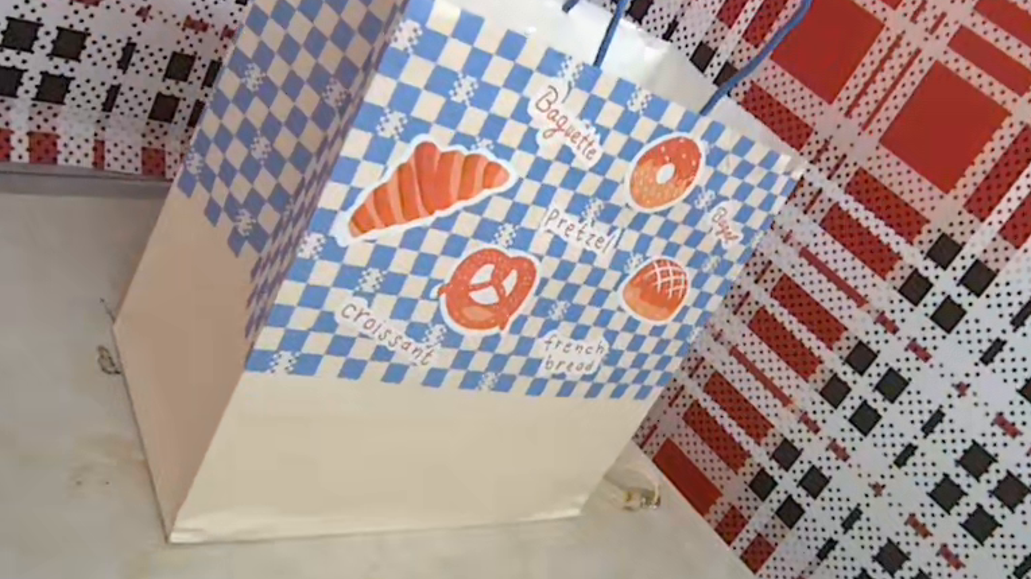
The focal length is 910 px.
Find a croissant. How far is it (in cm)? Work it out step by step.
Pixel: (440, 182)
Endpoints: (355, 207), (488, 157)
Size in pixels = sqrt((488 - 355)^2 + (207 - 157)^2) = 142 px
Real size ≈ 6.2 cm
Depth = focal length * real size / size in pixels = 910 * 6.2 / 142 = 39.7 cm
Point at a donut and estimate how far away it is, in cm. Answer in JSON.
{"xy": [674, 160], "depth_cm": 46.9}
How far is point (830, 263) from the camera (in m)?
0.731
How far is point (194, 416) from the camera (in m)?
0.429
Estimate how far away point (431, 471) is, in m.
0.508
